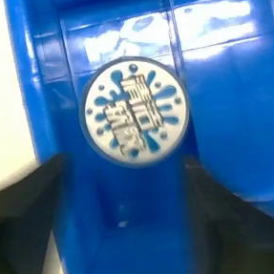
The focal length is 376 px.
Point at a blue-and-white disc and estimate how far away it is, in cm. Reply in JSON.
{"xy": [136, 113], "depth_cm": 21.5}
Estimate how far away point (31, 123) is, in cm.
21.1
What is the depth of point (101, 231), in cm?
27.6
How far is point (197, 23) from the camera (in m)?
0.279
